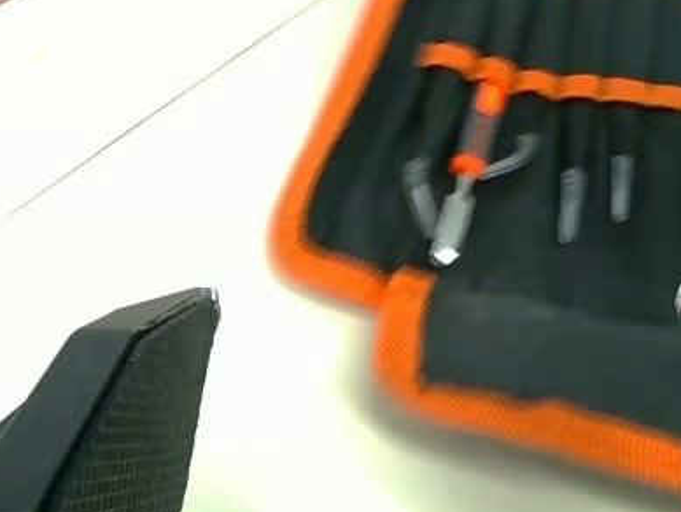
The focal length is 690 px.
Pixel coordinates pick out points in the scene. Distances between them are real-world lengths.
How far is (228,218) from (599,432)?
5.12 inches

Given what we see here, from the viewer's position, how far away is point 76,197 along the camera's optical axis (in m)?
0.240

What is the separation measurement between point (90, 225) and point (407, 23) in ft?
0.441

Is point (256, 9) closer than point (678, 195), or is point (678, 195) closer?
point (678, 195)

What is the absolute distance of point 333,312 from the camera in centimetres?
20.2

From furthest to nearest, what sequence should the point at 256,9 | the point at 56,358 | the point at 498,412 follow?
the point at 256,9 > the point at 498,412 > the point at 56,358

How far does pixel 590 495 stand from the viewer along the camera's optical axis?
0.532 feet

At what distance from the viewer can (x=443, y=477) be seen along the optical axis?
0.558 feet

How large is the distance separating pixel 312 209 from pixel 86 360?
0.488 feet

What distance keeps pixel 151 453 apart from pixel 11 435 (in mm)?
17

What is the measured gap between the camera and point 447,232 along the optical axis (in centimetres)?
20.5

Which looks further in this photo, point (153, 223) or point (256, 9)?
point (256, 9)

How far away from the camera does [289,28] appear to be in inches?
11.17

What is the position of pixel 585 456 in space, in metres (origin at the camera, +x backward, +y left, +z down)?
(-0.160, -0.058, 0.047)

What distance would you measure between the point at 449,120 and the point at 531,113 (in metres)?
0.031

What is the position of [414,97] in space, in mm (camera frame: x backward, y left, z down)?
(-237, -26, -55)

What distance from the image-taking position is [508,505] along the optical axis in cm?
16.4

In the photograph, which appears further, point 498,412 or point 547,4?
point 547,4

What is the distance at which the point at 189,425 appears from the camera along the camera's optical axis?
9.4cm

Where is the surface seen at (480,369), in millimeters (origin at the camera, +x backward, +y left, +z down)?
(-178, -36, 29)

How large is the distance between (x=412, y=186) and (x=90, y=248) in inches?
4.12

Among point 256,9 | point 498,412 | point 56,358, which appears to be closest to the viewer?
point 56,358

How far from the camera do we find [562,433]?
16.4 centimetres
